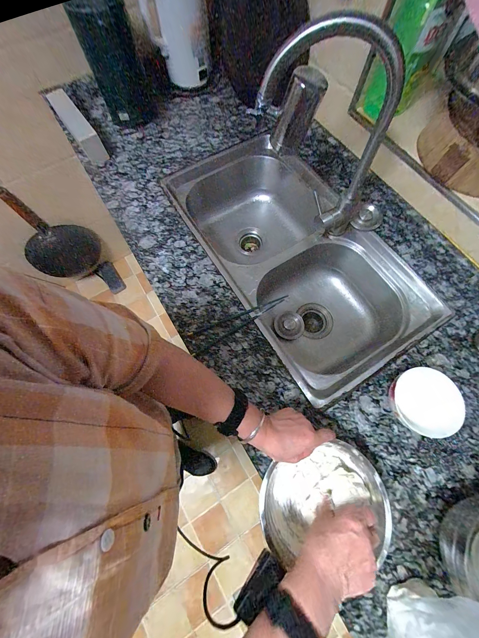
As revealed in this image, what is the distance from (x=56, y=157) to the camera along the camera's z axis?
34.20 inches

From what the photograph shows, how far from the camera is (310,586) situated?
285 millimetres

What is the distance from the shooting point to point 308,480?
45.5 centimetres

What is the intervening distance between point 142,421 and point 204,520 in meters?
1.146

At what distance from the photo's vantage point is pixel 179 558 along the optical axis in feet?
3.547

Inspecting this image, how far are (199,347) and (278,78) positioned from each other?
485 mm

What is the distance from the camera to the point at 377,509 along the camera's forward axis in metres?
0.409

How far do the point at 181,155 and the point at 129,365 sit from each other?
2.406 ft

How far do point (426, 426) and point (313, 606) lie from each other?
0.324 metres

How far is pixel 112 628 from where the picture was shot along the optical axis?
0.166 metres

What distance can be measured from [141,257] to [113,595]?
59.5cm

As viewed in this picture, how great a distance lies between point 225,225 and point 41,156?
0.693m

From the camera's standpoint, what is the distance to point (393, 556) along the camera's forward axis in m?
0.419

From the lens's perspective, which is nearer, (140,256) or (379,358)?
(379,358)

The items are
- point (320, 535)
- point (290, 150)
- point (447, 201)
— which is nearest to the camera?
point (320, 535)

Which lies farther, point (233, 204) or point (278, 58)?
point (233, 204)

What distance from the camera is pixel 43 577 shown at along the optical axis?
14.7 cm

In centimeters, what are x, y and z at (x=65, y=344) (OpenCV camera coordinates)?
(-13.7, 2.0, 19.7)

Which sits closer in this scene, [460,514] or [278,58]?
[278,58]

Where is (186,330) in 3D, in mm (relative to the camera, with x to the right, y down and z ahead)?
(-118, 25, 559)

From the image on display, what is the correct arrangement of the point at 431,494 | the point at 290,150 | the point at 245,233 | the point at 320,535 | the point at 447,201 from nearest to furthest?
the point at 320,535, the point at 431,494, the point at 447,201, the point at 290,150, the point at 245,233

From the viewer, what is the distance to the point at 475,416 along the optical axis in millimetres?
491

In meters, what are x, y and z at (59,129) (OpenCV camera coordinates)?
(-0.559, -0.591, 0.778)
